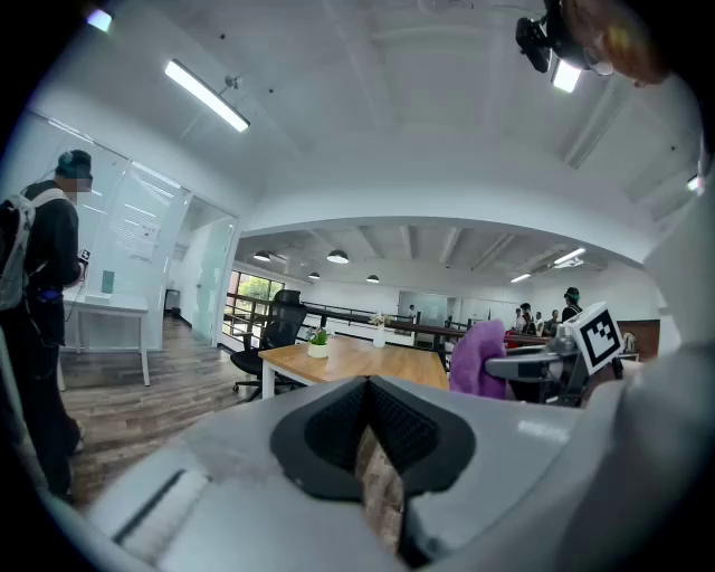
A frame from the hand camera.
Seen from the camera, which is farther off, pixel (238, 168) or pixel (417, 202)?
(A) pixel (238, 168)
(B) pixel (417, 202)
Answer: A
Where along the depth axis is pixel (402, 184), counting from the camera?
(A) 0.34 m
(B) 1.05 m
(C) 1.85 m
(D) 0.60 m
Answer: C
I want to know how far pixel (237, 209) is from the camera.
(A) 2.55 m
(B) 4.99 m
(C) 1.30 m
Answer: A
please estimate depth for pixel (316, 194)
(A) 9.44 m
(B) 2.29 m
(C) 1.13 m
(D) 4.65 m
Answer: B
which one is more distant pixel (486, 186) or pixel (370, 178)
(A) pixel (486, 186)
(B) pixel (370, 178)
Answer: B
Distance, pixel (238, 168) to pixel (370, 178)?
(A) 1.73 m
(B) 2.54 m
Answer: B
